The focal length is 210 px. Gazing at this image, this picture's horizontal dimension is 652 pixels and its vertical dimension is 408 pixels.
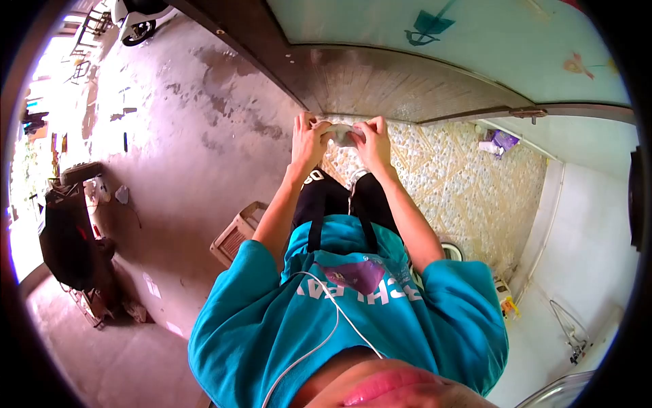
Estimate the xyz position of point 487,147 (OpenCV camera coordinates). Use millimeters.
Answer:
(1072, -353, 1052)

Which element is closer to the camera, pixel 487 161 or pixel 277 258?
pixel 277 258

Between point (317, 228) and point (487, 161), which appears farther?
point (487, 161)

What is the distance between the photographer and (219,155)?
1.28 m

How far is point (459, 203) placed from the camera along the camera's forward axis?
1291 mm

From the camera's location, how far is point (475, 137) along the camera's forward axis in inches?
44.60

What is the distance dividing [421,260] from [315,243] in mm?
250

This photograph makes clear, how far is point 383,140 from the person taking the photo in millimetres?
461

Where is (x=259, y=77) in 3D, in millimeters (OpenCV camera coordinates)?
(-443, -803, 1139)

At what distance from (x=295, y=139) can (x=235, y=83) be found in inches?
42.52

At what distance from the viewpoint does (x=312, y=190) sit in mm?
729

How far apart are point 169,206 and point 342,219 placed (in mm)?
1560

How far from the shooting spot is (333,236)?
526mm

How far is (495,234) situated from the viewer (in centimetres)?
128.8

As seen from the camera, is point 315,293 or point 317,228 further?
point 317,228

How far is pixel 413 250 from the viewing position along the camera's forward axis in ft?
1.33

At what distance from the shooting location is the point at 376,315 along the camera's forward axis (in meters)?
0.23

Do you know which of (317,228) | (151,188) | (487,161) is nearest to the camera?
(317,228)

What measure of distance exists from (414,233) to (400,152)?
37.90 inches

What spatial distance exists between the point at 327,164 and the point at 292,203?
0.86m

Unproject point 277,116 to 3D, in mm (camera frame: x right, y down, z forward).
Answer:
(-312, -526, 1217)

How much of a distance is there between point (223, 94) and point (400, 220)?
1.38 meters

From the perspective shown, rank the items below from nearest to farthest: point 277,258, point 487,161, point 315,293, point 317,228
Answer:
point 315,293, point 277,258, point 317,228, point 487,161
